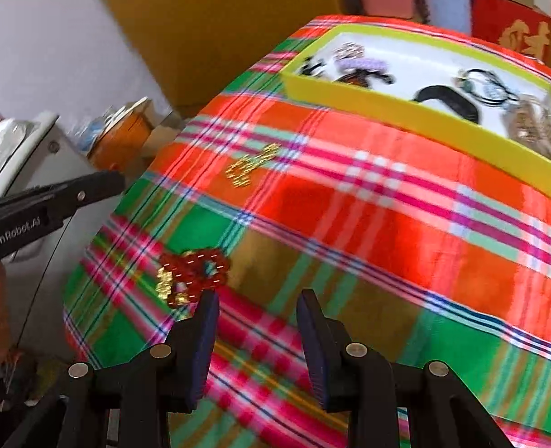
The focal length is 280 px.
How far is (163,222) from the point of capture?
8.61 inches

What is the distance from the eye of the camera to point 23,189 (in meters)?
0.306

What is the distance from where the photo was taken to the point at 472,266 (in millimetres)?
139

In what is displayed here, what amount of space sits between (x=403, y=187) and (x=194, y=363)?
17.0cm

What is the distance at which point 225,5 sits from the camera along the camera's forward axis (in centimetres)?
63.8

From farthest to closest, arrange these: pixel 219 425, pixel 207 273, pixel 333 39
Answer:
pixel 333 39 → pixel 207 273 → pixel 219 425

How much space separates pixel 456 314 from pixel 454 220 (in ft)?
0.205

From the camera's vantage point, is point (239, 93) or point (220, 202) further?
point (239, 93)

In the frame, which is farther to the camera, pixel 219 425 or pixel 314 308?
pixel 219 425

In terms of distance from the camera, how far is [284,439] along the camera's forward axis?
11.7 centimetres

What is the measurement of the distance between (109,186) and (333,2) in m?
0.742

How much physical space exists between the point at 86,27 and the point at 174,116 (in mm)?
610

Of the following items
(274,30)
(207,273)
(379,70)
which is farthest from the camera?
(274,30)

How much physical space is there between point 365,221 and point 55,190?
7.73 inches

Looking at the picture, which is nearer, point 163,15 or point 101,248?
point 101,248

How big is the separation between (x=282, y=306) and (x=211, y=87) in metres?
1.039

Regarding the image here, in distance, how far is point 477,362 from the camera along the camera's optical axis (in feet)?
0.362

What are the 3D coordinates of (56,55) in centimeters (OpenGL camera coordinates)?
(-74.6, 59.8, -60.0)

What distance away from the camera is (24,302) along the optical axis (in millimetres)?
314

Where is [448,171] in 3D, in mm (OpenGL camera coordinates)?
(131, 40, -177)

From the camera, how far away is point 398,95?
0.229m

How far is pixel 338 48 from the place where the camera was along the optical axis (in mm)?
286

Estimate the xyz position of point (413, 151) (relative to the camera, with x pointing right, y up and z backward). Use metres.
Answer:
(0.109, 0.056, -0.194)
